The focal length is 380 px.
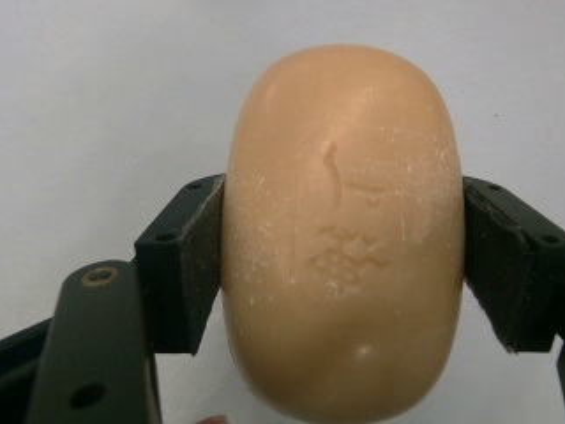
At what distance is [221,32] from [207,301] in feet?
0.478

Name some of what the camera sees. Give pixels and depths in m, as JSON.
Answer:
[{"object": "soap bar", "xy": [343, 239], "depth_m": 0.074}]

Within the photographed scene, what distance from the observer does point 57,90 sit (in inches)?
7.15

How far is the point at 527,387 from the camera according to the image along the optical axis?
0.480 feet

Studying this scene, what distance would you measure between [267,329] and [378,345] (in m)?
0.022

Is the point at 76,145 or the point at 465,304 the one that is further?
the point at 76,145

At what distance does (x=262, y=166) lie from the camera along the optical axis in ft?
0.266

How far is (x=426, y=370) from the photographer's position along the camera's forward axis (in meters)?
0.079

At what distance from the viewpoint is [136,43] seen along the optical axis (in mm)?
185

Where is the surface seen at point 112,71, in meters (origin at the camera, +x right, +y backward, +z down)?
(-0.078, -0.183, -0.065)

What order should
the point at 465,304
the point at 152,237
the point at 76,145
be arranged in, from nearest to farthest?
the point at 152,237, the point at 465,304, the point at 76,145

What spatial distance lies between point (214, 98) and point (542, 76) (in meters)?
0.158

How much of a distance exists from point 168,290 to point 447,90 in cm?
15.9

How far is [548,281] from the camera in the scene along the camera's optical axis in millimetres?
66

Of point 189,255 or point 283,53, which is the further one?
point 283,53

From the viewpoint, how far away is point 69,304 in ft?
0.215

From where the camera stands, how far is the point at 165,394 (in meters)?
0.152

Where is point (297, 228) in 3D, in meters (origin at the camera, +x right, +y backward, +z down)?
(0.003, -0.076, 0.003)
